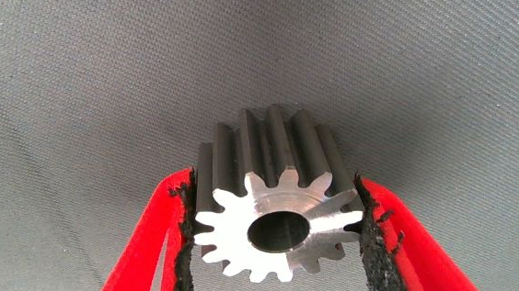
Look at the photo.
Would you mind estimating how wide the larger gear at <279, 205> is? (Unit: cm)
Maybe 3.6 centimetres.
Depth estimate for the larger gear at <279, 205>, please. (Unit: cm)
Roughly 7.9 centimetres from the viewpoint.
